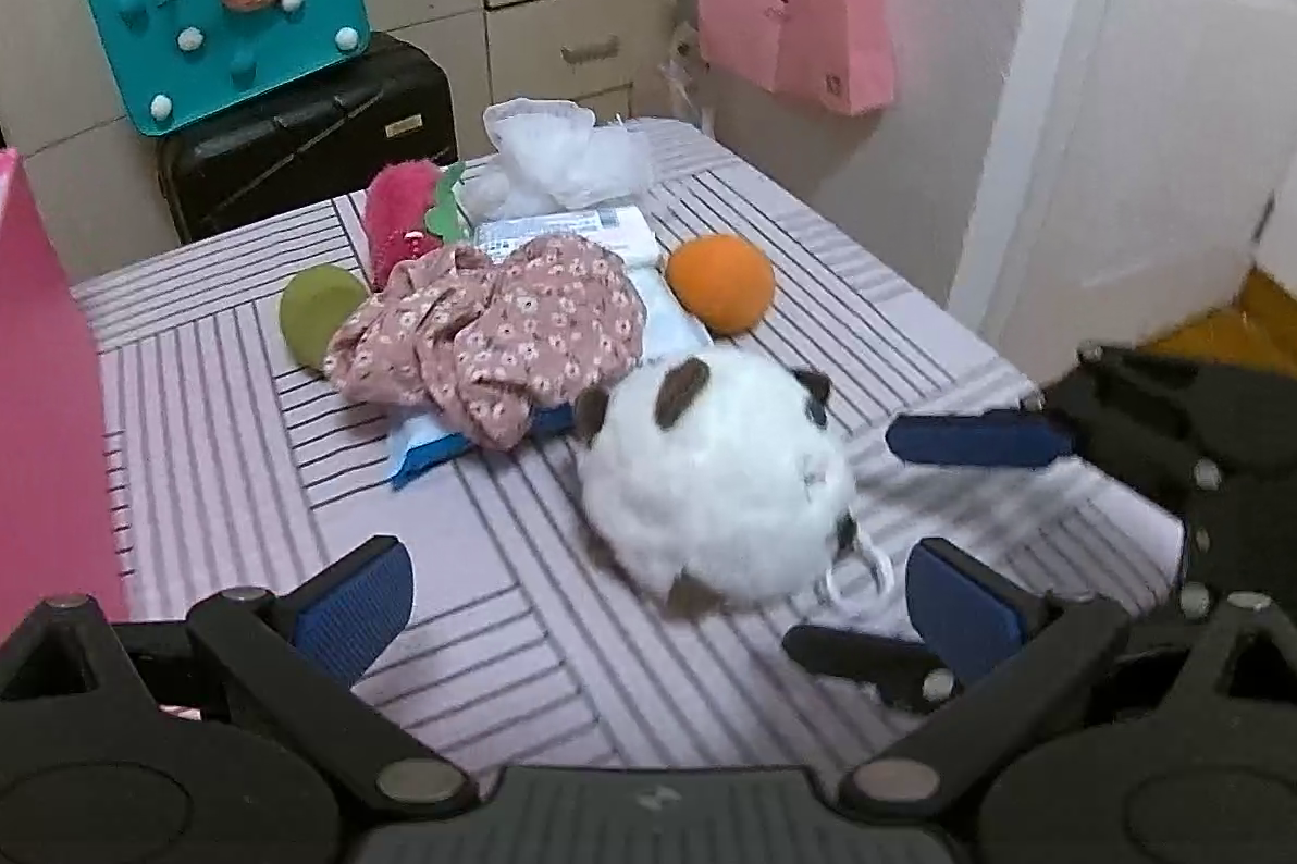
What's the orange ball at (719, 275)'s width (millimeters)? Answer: 43 mm
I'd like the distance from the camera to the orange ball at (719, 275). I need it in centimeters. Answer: 32.2 cm
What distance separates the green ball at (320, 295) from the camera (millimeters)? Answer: 300 mm
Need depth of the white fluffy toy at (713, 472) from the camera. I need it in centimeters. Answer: 20.7 cm
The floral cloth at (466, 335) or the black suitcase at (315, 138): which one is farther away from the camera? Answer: the black suitcase
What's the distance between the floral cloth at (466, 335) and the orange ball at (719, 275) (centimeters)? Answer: 11.5 cm
